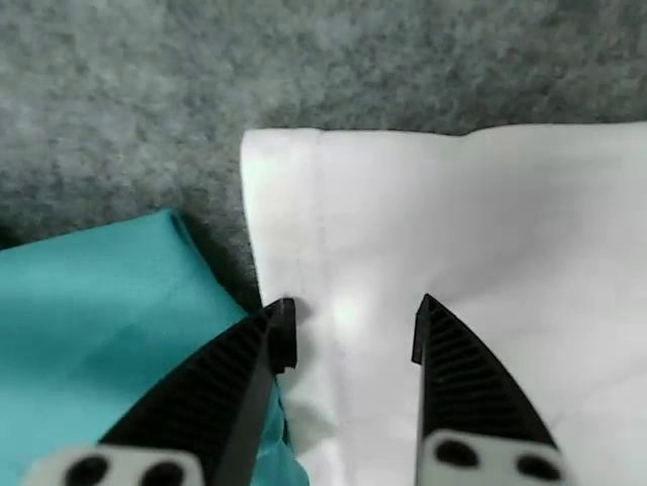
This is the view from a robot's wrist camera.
Q1. Determine whether the surface at (540, 448) or the crumpled teal cloth shirt at pixel (92, 324) is closer to the camera.
A1. Closer: the surface at (540, 448)

Q2. In this picture, how far from the camera is the surface at (526, 50)? (Unit: metres) No need to be exact.
A2. The camera is 0.12 metres from the surface at (526, 50).

Q3. Calculate the distance from the surface at (540, 448) to the crumpled teal cloth shirt at pixel (92, 324). (Unit: metres) No need to be exact.
A3. Close to 0.13 metres.

Q4. Can you see whether the surface at (590, 412) or the surface at (431, 357) is farther from the camera?
A4. The surface at (590, 412) is further.

Q5. So is the surface at (542, 310) further from the camera than 0.058 metres, would you say? Return a boolean.
A5. True

Q6. Tell me the distance between the camera and the surface at (404, 86). (Unit: metres) No need to be exact.
A6. It's about 0.13 metres away.

Q7. distance from camera to the surface at (325, 228)? (Unit: metres) No need to be exact.
A7. Maybe 0.13 metres.

